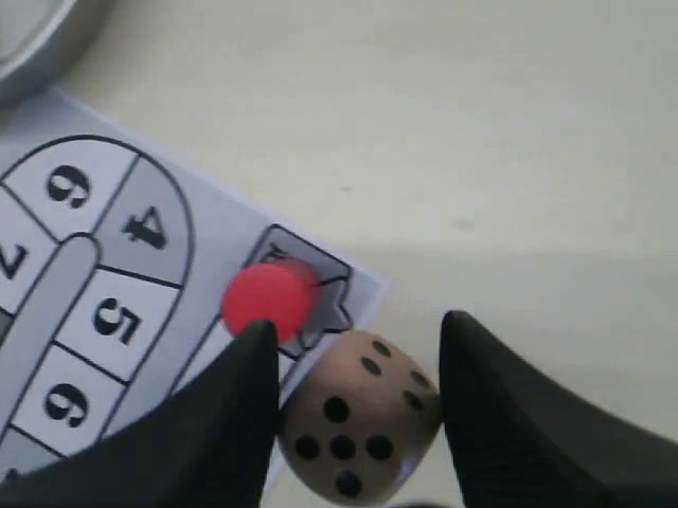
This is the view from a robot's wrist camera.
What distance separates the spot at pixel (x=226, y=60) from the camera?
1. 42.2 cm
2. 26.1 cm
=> 2
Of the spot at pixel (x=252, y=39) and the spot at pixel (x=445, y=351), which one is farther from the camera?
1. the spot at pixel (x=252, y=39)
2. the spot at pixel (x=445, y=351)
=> 1
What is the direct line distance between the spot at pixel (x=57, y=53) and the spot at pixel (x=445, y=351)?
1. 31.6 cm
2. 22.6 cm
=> 2
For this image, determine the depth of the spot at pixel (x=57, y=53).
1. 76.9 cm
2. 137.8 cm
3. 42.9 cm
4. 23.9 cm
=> 4
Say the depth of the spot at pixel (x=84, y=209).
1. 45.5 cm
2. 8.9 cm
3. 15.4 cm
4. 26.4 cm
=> 4
